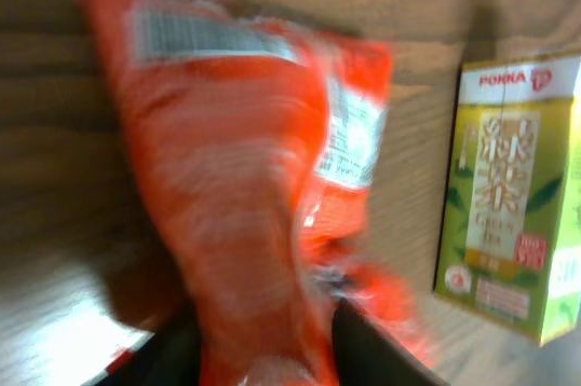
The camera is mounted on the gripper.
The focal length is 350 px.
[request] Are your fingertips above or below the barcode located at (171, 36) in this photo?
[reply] below
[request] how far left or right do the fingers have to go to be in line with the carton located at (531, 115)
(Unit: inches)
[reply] 5 in right
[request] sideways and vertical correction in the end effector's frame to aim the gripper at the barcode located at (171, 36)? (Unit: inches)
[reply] 1 in left, 3 in up
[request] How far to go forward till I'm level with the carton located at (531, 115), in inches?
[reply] about 3 in
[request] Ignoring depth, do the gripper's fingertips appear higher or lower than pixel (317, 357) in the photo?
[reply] higher
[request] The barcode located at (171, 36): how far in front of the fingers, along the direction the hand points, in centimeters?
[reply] about 4 cm
